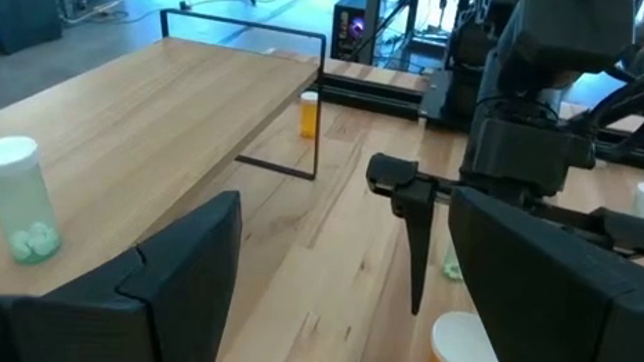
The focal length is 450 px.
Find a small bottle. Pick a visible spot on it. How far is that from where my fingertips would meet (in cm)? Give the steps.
Where the fingertips would meet: pixel (345, 209), depth ≈ 11.0 cm
Small bottle: pixel (3, 156), depth ≈ 20.9 cm
Ahead = object depth − fingertip depth = 20.9 − 11.0 = 9.9 cm
Right of the fingertips ≈ -15.2 cm
Down from the fingertips ≈ -0.7 cm
Total distance = √(ahead² + right² + down²) = √(9.9² + (-15.2)² + (-0.7)²) = 18.2 cm
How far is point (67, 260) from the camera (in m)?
0.23
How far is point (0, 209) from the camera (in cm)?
21.4
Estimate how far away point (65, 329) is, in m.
0.04
